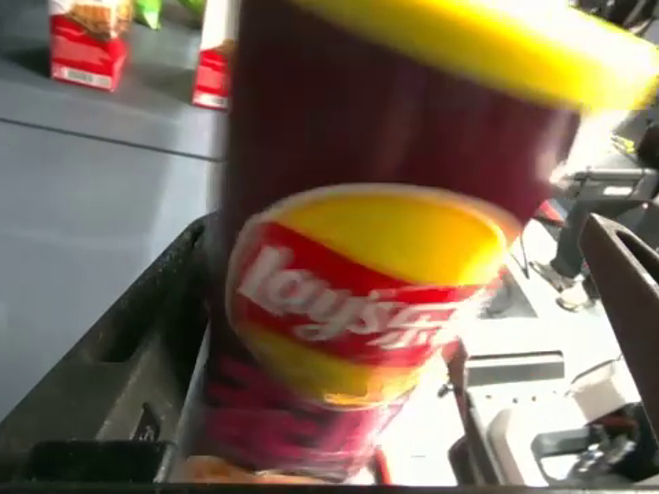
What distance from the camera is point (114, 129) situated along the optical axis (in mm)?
393

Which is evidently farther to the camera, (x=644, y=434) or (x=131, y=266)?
(x=644, y=434)

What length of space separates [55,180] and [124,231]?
0.224 feet

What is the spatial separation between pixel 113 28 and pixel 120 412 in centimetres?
42.7

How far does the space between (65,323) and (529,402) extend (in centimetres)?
46.1

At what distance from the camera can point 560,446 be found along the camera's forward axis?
1.478ft

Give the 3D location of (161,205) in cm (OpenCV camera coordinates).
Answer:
(-11.9, -3.0, 33.6)

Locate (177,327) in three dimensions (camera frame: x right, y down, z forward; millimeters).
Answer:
(-30, 16, 93)

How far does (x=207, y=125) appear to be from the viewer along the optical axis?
439 millimetres

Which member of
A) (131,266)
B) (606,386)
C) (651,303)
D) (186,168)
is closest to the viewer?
(651,303)

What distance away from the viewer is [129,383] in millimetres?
77

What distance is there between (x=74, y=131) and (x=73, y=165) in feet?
0.159

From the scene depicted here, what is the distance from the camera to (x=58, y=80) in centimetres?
42.5

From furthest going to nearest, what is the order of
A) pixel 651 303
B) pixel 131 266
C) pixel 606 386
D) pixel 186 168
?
1. pixel 606 386
2. pixel 186 168
3. pixel 131 266
4. pixel 651 303

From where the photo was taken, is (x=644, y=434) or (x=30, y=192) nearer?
(x=30, y=192)

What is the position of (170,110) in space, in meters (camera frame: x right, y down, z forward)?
(-0.148, -0.129, 0.443)

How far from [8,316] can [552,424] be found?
49.4cm

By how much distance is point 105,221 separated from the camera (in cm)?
31.0

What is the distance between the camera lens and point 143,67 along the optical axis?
49.4 cm

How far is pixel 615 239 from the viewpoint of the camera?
10.6 centimetres

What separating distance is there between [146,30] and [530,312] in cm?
62.0

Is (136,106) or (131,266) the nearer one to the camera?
(131,266)

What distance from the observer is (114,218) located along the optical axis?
1.027 feet
